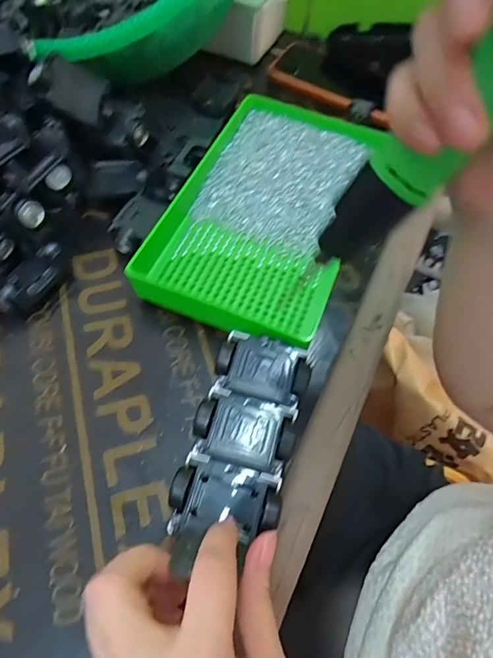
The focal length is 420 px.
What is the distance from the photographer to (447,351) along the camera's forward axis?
317 millimetres

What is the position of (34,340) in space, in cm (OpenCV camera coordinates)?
(-16.3, 0.9, 32.7)

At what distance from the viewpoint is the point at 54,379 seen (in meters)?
0.31

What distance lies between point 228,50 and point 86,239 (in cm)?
31.0

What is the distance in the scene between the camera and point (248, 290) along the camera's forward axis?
347 mm

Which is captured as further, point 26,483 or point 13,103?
point 13,103

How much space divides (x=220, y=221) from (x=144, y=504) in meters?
0.24

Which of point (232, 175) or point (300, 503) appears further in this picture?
point (232, 175)

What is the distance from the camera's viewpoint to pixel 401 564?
331mm

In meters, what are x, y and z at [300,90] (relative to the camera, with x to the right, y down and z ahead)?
(0.062, -0.270, 0.482)

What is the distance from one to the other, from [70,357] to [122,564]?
17.7 centimetres

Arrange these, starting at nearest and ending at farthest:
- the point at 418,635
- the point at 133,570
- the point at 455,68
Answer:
the point at 455,68, the point at 133,570, the point at 418,635

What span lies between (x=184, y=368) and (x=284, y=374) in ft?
0.27

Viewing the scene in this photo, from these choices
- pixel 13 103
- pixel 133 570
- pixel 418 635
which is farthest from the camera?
pixel 13 103

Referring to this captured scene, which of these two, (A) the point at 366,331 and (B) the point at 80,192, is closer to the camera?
(A) the point at 366,331

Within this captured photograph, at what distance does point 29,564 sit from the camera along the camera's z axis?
0.26 m

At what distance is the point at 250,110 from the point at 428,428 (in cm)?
48.4

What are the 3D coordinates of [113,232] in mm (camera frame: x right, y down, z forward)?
(-111, -80, 354)

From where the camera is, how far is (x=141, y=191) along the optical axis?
38.0 cm

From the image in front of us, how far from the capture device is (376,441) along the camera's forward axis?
44.7 centimetres

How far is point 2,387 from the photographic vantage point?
30.7cm

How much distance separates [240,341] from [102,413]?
0.369 feet

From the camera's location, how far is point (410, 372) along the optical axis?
62.0 centimetres
